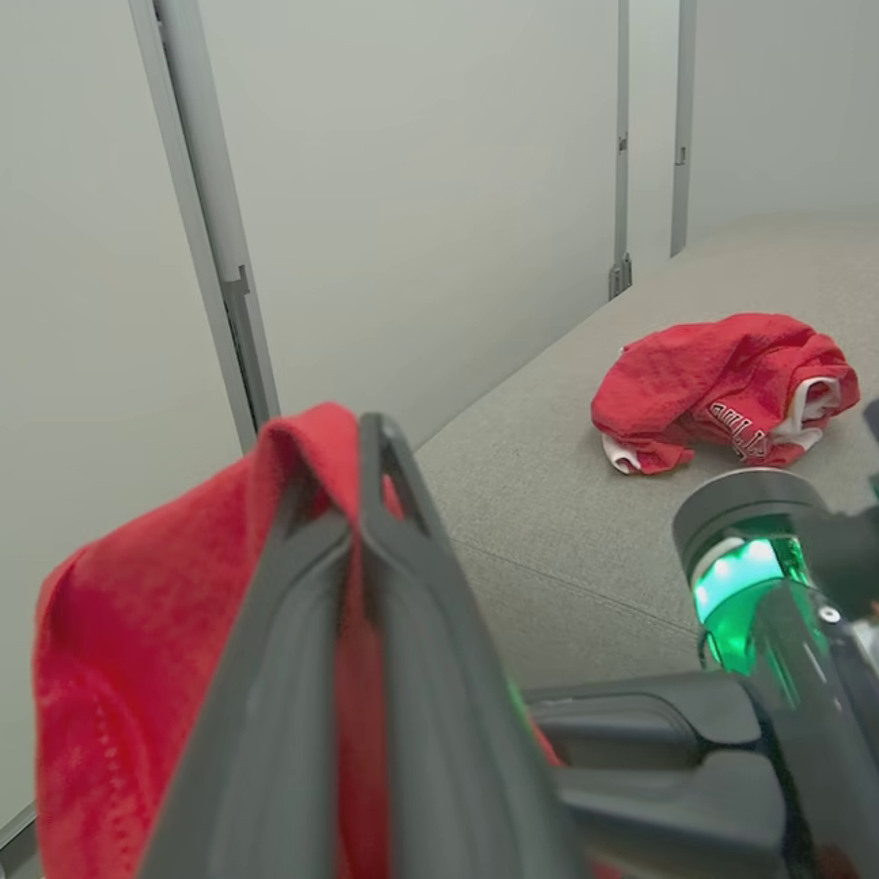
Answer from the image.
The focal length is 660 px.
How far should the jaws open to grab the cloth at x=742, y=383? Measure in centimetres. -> Maybe 9.3 centimetres.
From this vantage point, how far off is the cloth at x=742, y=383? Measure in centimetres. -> It's 49.0 centimetres away.
